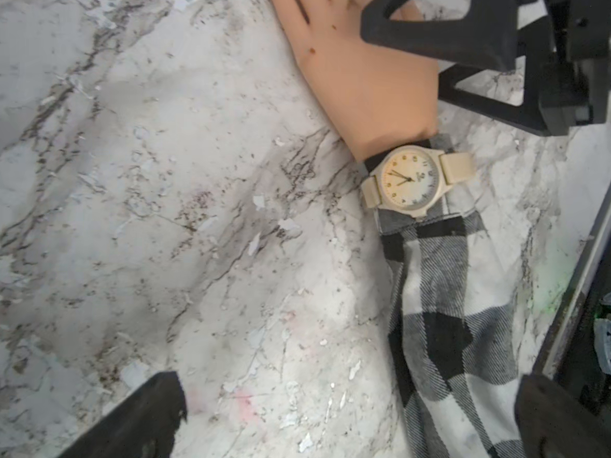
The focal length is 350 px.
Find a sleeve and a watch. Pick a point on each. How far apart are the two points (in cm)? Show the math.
Sleeve: at (453, 299), depth ≈ 18.6 cm
Watch: at (415, 174), depth ≈ 18.5 cm
Difference across the image ≈ 6.5 cm
Depth difference = 18.6 - 18.5 = 0.1 cm
Total distance = √(difference across the image² + depth difference²) = √(6.5² + 0.1²) = 6.5 cm
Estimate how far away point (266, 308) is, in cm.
18.5
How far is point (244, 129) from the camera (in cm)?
19.7
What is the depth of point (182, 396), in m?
0.10
